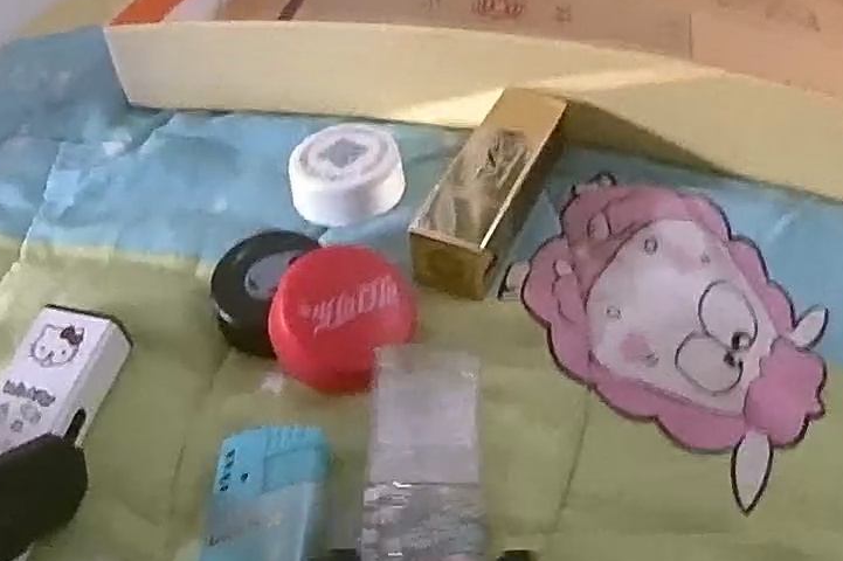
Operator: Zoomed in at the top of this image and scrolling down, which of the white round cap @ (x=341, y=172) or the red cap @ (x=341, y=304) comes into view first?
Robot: the white round cap
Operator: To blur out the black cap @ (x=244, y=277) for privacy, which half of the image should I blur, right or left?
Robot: left
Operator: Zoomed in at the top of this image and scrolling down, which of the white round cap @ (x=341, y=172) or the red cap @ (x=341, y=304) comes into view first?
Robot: the white round cap
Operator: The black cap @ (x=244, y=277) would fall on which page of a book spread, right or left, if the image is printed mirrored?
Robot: right
